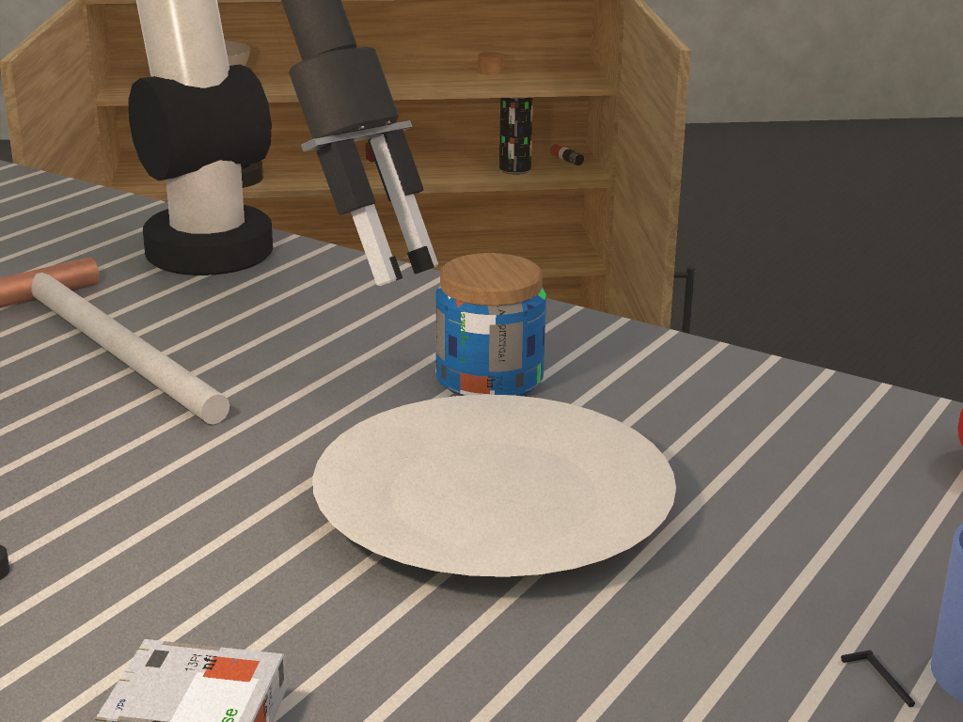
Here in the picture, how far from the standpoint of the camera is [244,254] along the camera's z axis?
1.376 meters

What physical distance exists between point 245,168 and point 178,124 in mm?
945

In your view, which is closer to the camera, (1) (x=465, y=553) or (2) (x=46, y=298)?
(1) (x=465, y=553)

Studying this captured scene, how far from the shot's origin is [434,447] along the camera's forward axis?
104.8cm

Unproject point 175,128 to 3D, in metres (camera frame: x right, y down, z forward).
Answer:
(-0.285, -0.217, 1.304)

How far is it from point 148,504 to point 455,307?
0.284m

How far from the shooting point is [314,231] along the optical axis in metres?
2.473

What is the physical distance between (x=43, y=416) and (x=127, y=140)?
135.8 centimetres

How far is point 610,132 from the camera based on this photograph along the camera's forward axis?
7.449 feet

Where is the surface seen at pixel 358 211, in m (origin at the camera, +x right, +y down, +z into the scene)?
(-0.095, -0.115, 1.081)

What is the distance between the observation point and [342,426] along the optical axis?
1088 mm

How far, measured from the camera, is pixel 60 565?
0.908 m

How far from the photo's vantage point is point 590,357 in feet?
3.962

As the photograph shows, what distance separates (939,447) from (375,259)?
456 millimetres

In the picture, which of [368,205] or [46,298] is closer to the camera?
[368,205]

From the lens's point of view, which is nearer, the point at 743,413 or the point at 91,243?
the point at 743,413

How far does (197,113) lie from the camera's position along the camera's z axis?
131.4 cm

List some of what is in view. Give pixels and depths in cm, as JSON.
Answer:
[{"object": "jar", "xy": [490, 325], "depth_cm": 109.5}, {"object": "hammer", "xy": [111, 333], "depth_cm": 118.6}]
